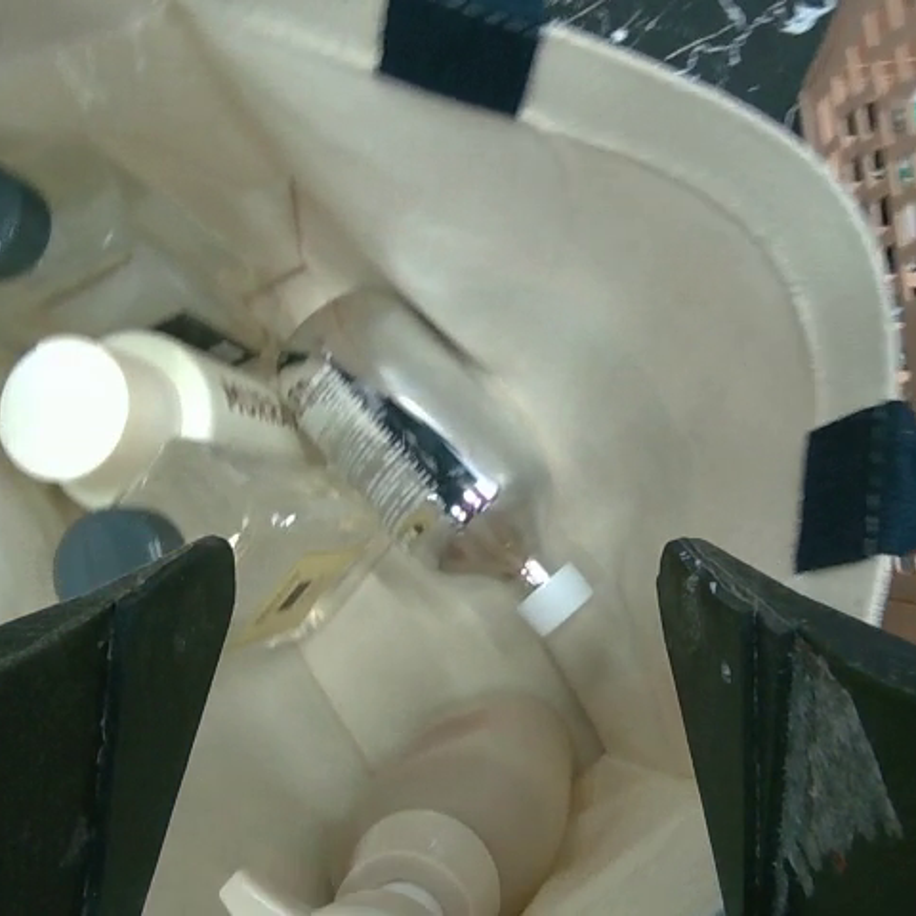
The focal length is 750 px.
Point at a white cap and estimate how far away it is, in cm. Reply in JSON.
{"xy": [90, 415], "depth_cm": 24.0}
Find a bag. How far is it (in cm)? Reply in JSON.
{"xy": [645, 258], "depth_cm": 23.1}
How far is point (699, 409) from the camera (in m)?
0.246
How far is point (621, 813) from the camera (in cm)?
28.0
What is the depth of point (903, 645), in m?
0.091
